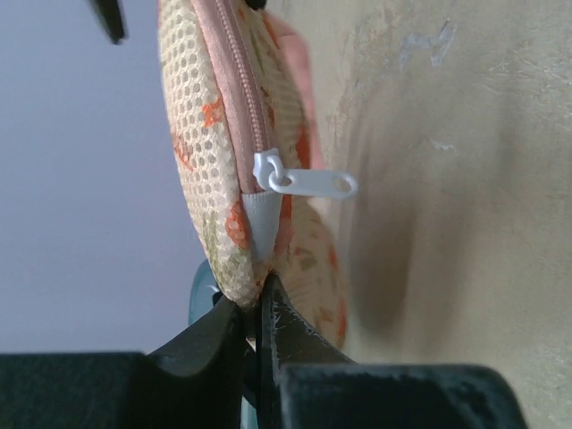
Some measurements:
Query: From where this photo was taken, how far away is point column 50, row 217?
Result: 60.9 centimetres
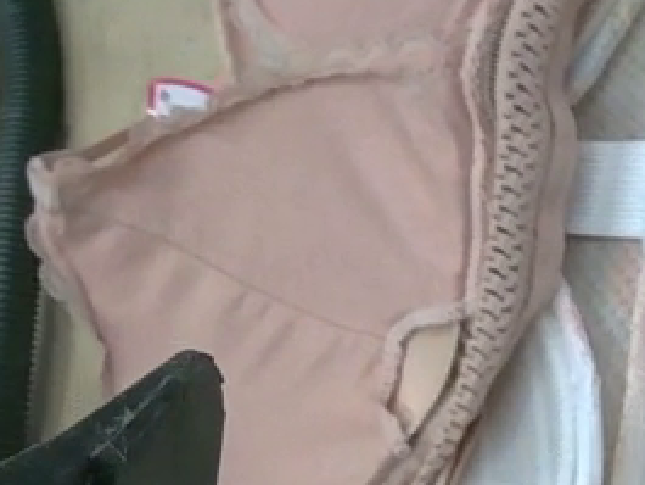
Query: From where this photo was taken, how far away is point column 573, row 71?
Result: 24.0 centimetres
